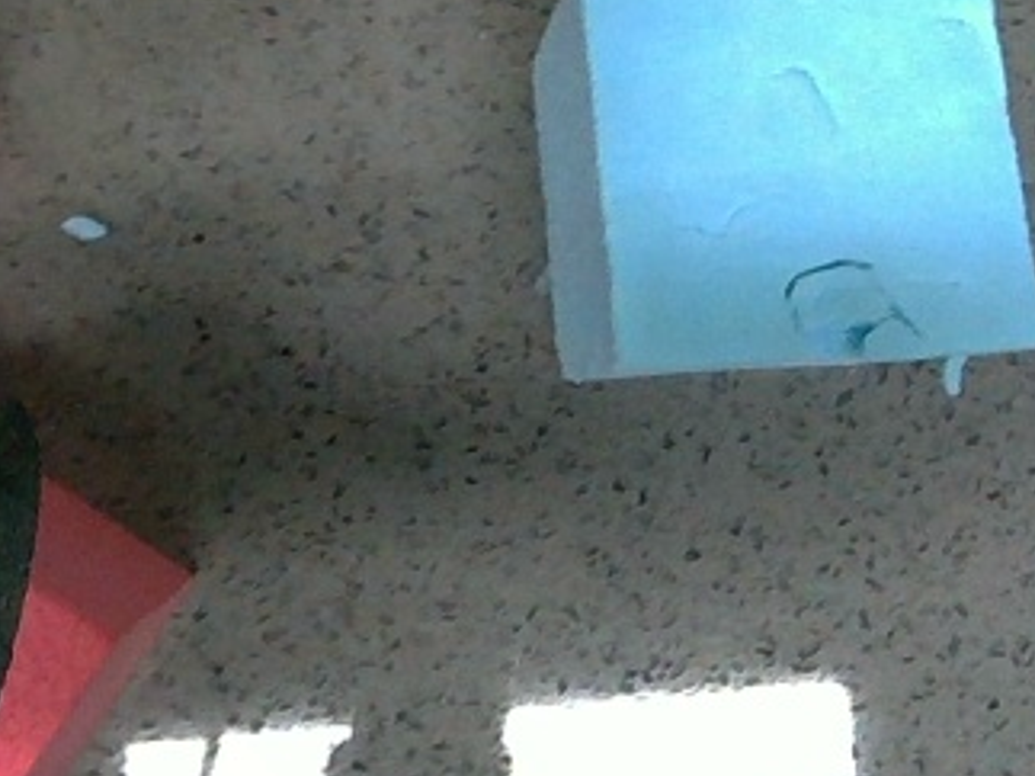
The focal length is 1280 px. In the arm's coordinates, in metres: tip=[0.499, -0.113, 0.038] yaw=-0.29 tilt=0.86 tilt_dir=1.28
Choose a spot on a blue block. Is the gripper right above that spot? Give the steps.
Blue block: pixel (777, 145)
Going straight down, the gripper lands at: (491, 565)
Offset right in the image: about 0.036 m
Offset up in the image: about 0.051 m
Image right, in the arm's axes = (cos(yaw), sin(yaw)) = (cos(-0.29), sin(-0.29)) = (0.958, -0.286)
Image up, in the arm's axes = (-sin(yaw), cos(yaw)) = (0.286, 0.958)
Move = offset right * image right + offset up * image up = 0.036 * (0.958, -0.286) + 0.051 * (0.286, 0.958) = (0.049, 0.039) m
Target = tip + move = (0.499, -0.113) + (0.049, 0.039) = (0.548, -0.074) m
Length of the move = sqrt(0.049^2 + 0.039^2) = 0.063 m
Lined up (within 0.02 m)? 0.063 >= 0.02, so no
